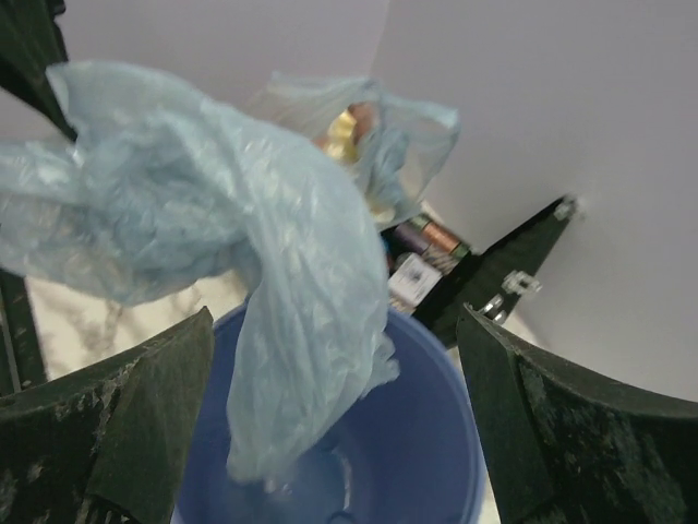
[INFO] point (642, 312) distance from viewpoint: 60.6 cm
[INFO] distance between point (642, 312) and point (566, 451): 65.2 cm
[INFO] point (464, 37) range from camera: 71.7 cm
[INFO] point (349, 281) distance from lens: 19.6 cm
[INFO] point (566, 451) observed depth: 7.5 cm
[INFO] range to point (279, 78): 51.9 cm
